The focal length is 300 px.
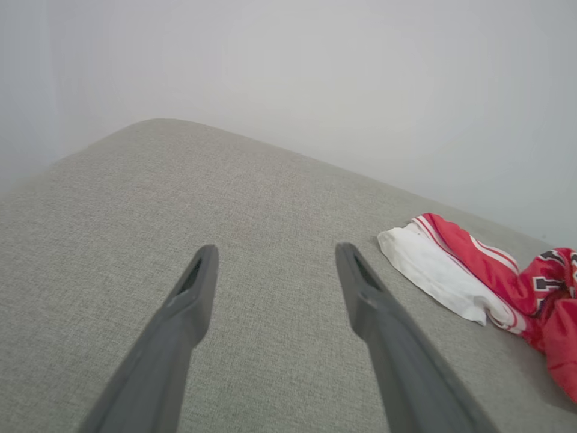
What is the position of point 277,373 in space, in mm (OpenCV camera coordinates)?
(-8, 106, 200)

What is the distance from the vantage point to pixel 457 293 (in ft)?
0.905

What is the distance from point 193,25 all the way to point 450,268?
55.0 centimetres

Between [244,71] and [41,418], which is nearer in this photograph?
[41,418]

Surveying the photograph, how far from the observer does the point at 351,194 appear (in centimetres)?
38.3

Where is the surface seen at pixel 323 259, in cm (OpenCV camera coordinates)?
(3.2, 4.0, 27.9)

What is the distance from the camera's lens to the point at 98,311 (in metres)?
0.203

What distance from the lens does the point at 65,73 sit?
559mm

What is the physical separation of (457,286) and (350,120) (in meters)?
0.408

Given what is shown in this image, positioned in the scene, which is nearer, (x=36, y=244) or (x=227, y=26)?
(x=36, y=244)

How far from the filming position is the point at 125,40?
519 mm

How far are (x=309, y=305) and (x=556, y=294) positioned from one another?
23.2cm

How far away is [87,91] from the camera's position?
0.581m

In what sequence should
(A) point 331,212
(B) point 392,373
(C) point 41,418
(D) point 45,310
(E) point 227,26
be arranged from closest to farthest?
1. (B) point 392,373
2. (C) point 41,418
3. (D) point 45,310
4. (A) point 331,212
5. (E) point 227,26

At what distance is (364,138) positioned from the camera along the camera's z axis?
2.013 feet

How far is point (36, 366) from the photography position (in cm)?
17.2

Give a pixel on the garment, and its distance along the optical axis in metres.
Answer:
[556,300], 0.265 metres

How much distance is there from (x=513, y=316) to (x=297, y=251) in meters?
0.207
